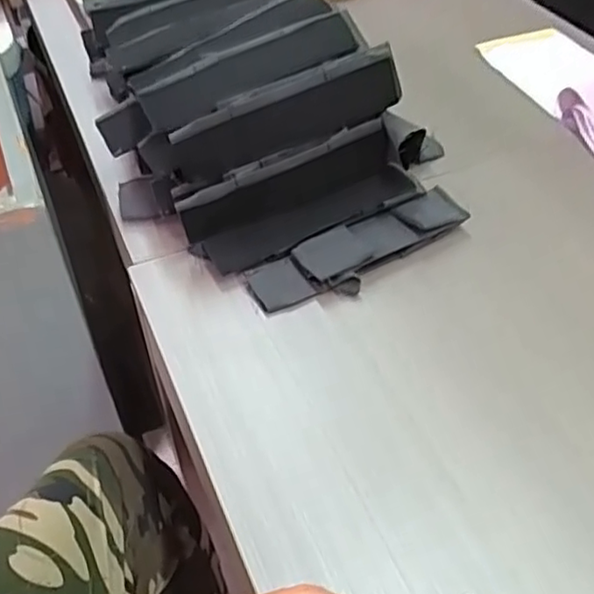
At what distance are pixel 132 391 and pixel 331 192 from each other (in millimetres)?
783

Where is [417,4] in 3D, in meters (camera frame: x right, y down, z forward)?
(0.150, -0.371, 0.885)

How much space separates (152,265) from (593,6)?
5.409 ft

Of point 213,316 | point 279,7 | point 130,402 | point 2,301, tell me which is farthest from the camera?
point 130,402

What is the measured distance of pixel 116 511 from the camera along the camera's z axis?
1.754ft

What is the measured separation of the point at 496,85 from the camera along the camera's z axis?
755 mm

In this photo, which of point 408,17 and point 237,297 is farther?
point 408,17

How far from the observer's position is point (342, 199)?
556 mm

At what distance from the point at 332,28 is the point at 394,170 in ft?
0.415

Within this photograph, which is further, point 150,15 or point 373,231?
point 150,15

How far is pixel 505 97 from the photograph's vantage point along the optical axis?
2.397 ft

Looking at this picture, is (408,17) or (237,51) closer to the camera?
(237,51)

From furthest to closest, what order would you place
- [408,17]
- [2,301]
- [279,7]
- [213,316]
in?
[408,17] > [2,301] > [279,7] > [213,316]

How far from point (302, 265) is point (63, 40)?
71.5cm

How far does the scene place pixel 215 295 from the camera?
0.529m

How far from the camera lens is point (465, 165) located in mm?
640

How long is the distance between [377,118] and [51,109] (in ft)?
3.818

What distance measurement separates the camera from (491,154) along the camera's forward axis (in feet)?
2.142

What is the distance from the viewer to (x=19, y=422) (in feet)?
2.360

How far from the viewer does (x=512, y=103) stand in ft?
2.366

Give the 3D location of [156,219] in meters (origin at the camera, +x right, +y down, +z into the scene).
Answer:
(-0.128, -0.069, 0.574)

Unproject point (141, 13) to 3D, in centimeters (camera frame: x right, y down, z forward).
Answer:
(-16.0, -28.5, 66.6)
